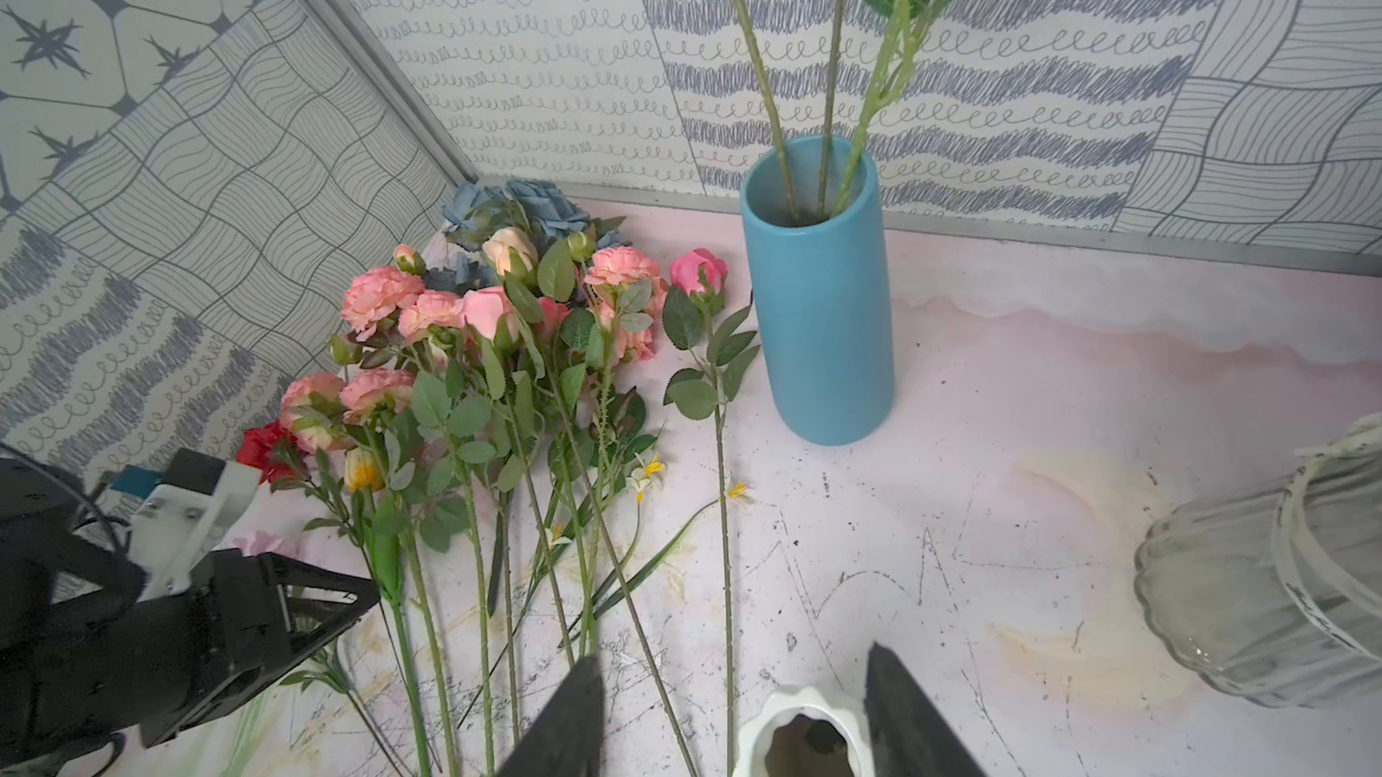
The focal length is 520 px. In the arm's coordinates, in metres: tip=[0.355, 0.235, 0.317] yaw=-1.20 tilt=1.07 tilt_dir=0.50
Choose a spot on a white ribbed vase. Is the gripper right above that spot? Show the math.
White ribbed vase: at (803, 775)
Spot straight below the gripper: (804, 720)
Error right in the image ~ -0.003 m
Error up in the image ~ -0.016 m
Image right, in the arm's axes = (cos(yaw), sin(yaw)) = (cos(-1.20), sin(-1.20)) = (0.362, -0.932)
Image up, in the arm's axes = (-sin(yaw), cos(yaw)) = (0.932, 0.362)
Move = error right * image right + error up * image up = -0.003 * (0.362, -0.932) + (-0.016) * (0.932, 0.362) = (-0.016, -0.003) m
New position = tip + move = (0.355, 0.235) + (-0.016, -0.003) = (0.339, 0.232) m
Length of the move = sqrt((-0.016)**2 + (-0.003)**2) = 0.016 m
Lined up (within 0.02 m)? 0.016 < 0.02, so yes
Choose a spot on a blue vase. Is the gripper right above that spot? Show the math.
Blue vase: at (821, 311)
Spot straight below the gripper: (804, 720)
Error right in the image ~ 0.024 m
Error up in the image ~ 0.183 m
Image right, in the arm's axes = (cos(yaw), sin(yaw)) = (cos(-1.20), sin(-1.20)) = (0.362, -0.932)
Image up, in the arm's axes = (-sin(yaw), cos(yaw)) = (0.932, 0.362)
Move = error right * image right + error up * image up = 0.024 * (0.362, -0.932) + 0.183 * (0.932, 0.362) = (0.179, 0.044) m
New position = tip + move = (0.355, 0.235) + (0.179, 0.044) = (0.534, 0.279) m
Length of the move = sqrt(0.179**2 + 0.044**2) = 0.184 m
Lined up (within 0.02 m)? 0.184 >= 0.02, so no
